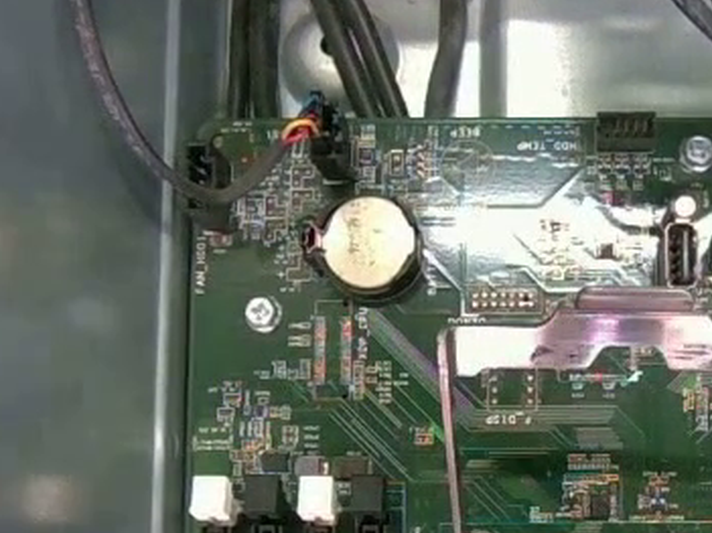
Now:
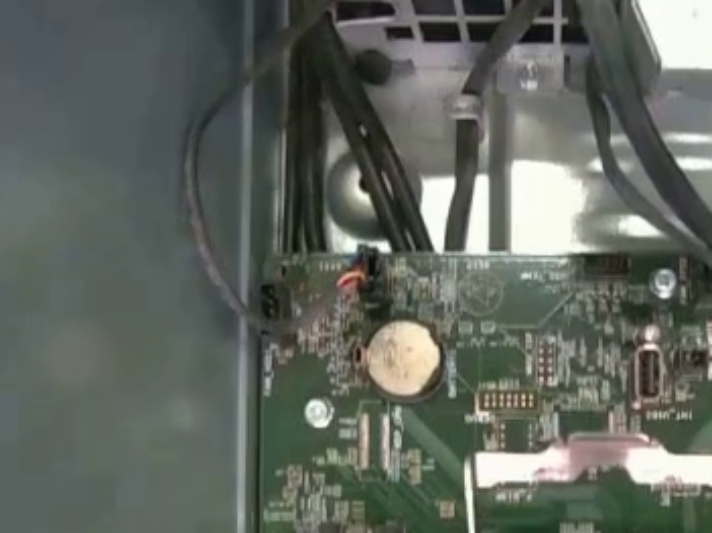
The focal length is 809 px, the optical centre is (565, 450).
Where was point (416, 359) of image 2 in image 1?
[385, 243]
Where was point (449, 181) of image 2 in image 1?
[431, 47]
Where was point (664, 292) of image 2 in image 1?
[698, 165]
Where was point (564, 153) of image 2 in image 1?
[573, 8]
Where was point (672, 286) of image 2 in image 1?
[708, 158]
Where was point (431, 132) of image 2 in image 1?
out of view
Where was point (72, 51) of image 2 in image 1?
out of view
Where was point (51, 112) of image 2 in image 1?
out of view
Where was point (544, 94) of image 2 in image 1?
out of view
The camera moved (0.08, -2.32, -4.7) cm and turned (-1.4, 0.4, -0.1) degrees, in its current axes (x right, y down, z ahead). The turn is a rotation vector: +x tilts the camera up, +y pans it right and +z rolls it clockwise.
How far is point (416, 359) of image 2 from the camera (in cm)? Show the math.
In image 1: (385, 243)
Lens distortion: small
Without the rotation = (385, 243) rotated by (1.4, -0.4, 0.1) degrees = (378, 221)
Shift in y = 221 − 359 = -138 px
Pixels from centre = 221 − 450 = -229 px
Depth = (focal length × move down − pixels from centre × move ahead) / shift = (809 × (-2.32) − (-229) × (-4.7)) / (-138) = (-1876.88 − 1076.3) / (-138) = -2953.18 / (-138) = 21.4 cm
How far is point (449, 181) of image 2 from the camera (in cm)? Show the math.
In image 1: (431, 47)
Lens distortion: small
Without the rotation = (431, 47) rotated by (1.4, -0.4, 0.1) degrees = (424, 21)
Shift in y = 21 − 181 = -160 px
Pixels from centre = 21 − 450 = -429 px
Depth = (focal length × move down − pixels from centre × move ahead) / shift = (809 × (-2.32) − (-429) × (-4.7)) / (-160) = (-1876.88 − 2016.3) / (-160) = -3893.18 / (-160) = 24.3 cm
